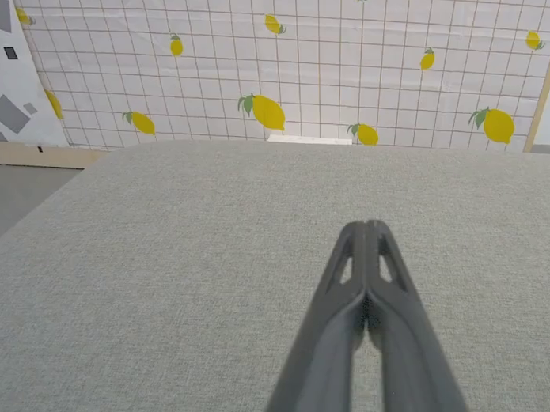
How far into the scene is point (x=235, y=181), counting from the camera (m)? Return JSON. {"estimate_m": 0.424}
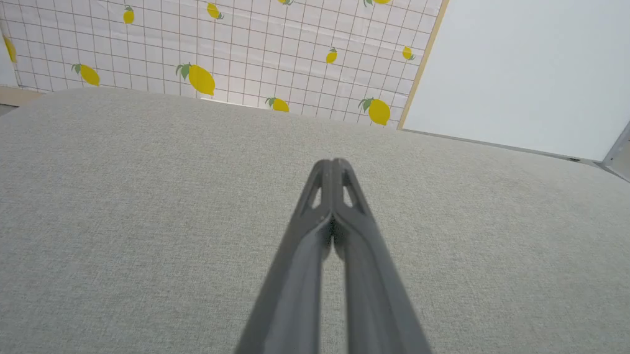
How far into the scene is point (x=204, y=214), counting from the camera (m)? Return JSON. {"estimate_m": 0.273}
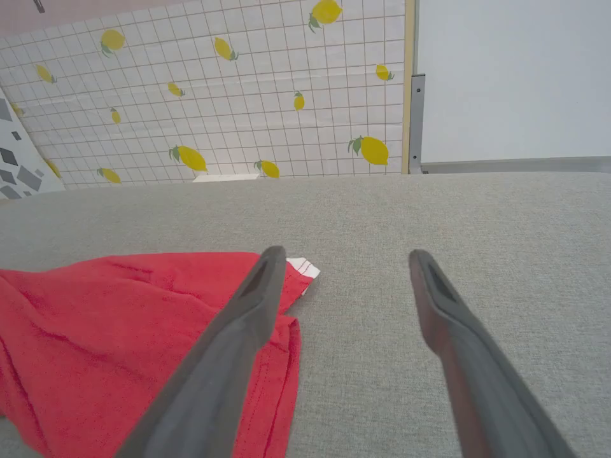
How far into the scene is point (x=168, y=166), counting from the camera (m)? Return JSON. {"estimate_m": 1.108}
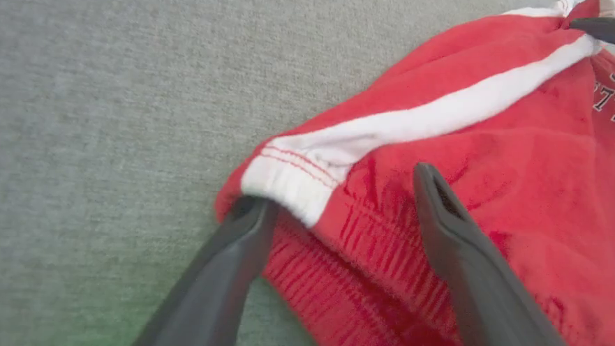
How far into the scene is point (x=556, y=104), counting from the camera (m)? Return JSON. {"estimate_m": 0.184}
